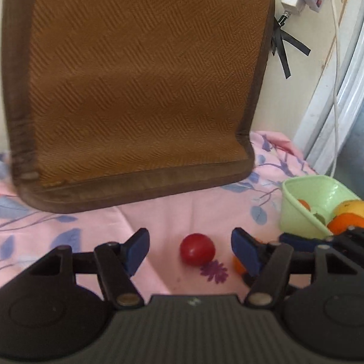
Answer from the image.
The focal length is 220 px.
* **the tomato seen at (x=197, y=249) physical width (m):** 0.030
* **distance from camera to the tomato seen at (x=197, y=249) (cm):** 17.1
